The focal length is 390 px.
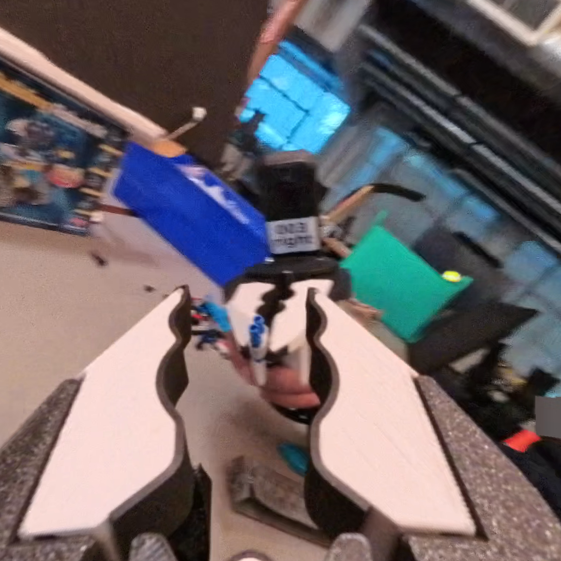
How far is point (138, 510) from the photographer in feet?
0.19

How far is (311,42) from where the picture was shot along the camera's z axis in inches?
213.73

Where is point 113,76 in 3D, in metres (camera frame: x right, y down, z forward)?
(-0.168, -0.195, 0.403)

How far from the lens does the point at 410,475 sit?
0.07 metres

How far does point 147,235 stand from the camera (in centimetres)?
58.6

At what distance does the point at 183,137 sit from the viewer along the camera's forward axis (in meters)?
0.51

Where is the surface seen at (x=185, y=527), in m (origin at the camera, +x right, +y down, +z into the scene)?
(-0.056, 0.144, 0.204)

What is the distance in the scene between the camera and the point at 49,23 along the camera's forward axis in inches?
13.42

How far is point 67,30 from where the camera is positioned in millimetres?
354

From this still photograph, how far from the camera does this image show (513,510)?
63 millimetres

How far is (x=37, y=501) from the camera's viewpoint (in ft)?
0.19
